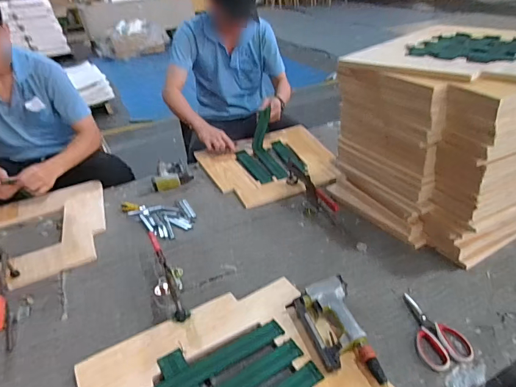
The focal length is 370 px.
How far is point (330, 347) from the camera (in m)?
0.725
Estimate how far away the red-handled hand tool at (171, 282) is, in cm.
89.2
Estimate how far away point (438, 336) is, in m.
0.761
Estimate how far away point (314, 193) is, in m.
1.135
